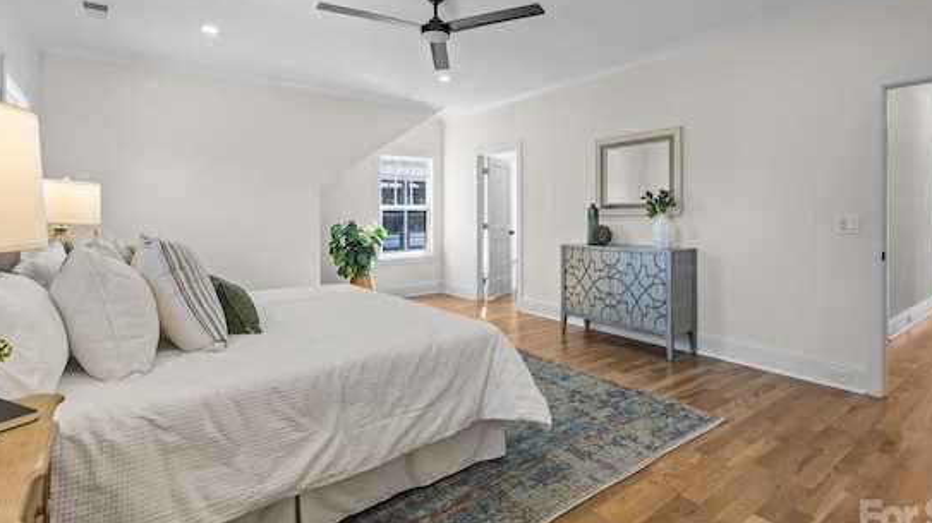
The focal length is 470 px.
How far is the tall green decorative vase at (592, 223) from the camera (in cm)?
459.4
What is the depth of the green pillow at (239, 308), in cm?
215.0
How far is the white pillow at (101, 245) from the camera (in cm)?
186.9
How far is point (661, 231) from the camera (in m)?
3.939
